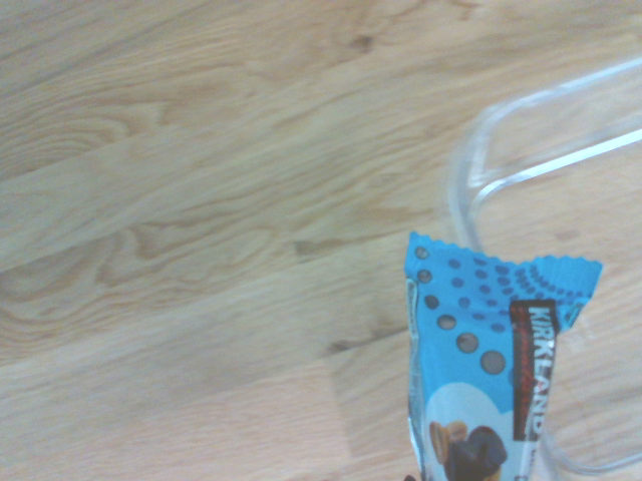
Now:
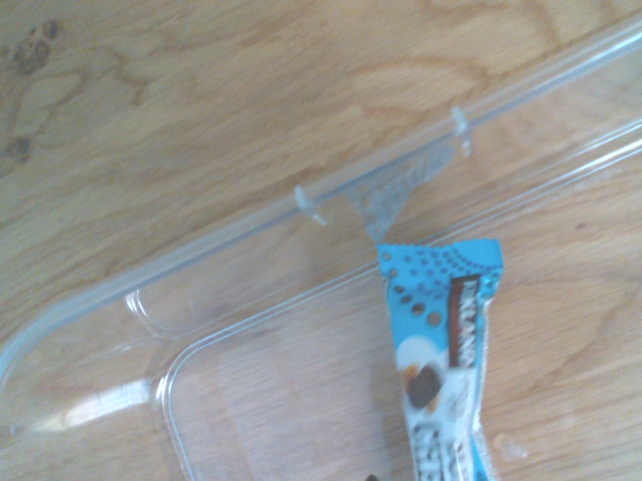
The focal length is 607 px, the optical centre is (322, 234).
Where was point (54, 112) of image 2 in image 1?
[395, 20]
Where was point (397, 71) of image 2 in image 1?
out of view
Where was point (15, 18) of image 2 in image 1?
out of view
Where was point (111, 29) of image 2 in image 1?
out of view
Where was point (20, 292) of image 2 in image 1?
[354, 146]
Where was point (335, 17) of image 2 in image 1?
out of view
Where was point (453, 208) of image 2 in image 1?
out of view
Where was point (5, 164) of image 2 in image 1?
[350, 53]
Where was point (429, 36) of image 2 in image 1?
out of view
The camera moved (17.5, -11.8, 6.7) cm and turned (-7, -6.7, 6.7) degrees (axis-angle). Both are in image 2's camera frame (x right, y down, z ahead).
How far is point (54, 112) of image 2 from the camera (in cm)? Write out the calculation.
Match in image 1: (395, 20)
Lens distortion: small
Without the rotation = (395, 20) rotated by (7, 6.7, -6.7) degrees = (442, -85)
Shift in x = 442 − 54 = 388 px
Pixels from centre = 442 − 322 = 120 px
Depth = (focal length × move right − pixels from centre × move ahead) / shift = (607 × 17.5 − 120 × 6.7) / 388 = (10622.5 − 804) / 388 = 9818.5 / 388 = 25.3 cm
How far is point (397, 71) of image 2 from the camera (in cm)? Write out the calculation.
Match in image 1: out of view, so can't triangulate
Depth by eye ≈ 22.4 cm
